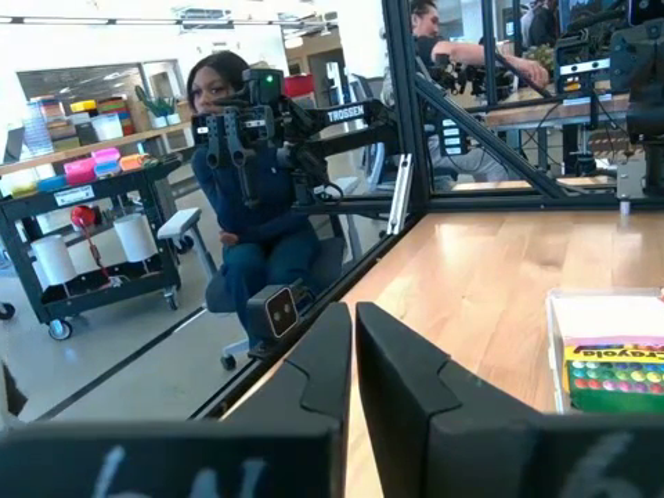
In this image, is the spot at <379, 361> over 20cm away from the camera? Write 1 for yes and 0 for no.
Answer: 0
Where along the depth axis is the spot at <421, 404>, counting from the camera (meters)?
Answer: 0.066m, roughly.
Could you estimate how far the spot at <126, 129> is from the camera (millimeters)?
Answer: About 2831mm.
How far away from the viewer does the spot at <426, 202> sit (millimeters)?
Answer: I'd say 819mm.
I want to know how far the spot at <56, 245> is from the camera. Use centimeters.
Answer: 245.6cm from the camera.
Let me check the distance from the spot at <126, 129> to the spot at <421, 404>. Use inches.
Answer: Close to 125.0in.
